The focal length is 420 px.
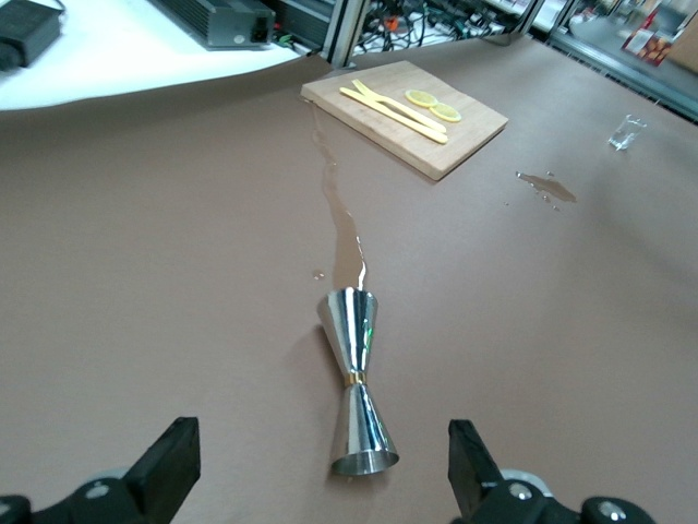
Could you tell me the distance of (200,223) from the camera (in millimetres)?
373

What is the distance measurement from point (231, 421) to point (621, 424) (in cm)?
32.9

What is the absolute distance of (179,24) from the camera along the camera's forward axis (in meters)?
0.655

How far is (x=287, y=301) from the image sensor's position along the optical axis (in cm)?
34.3

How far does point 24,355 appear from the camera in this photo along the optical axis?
9.91 inches

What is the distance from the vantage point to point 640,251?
24.16 inches

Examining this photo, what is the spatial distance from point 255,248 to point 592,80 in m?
1.471

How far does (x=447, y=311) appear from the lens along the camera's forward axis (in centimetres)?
39.4

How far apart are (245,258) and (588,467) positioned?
12.60 inches

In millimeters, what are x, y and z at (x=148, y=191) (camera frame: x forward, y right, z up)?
(380, -184, 68)

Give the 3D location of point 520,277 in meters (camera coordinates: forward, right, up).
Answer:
(0.470, 0.187, -0.012)

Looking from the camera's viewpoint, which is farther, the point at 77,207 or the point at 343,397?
the point at 77,207

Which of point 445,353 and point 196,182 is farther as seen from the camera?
point 196,182

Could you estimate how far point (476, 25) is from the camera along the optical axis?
135.9cm

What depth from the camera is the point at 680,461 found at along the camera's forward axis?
1.171 feet

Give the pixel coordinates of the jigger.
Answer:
[356, 383]

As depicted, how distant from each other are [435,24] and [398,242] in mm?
1051

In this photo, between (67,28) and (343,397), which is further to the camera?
(67,28)
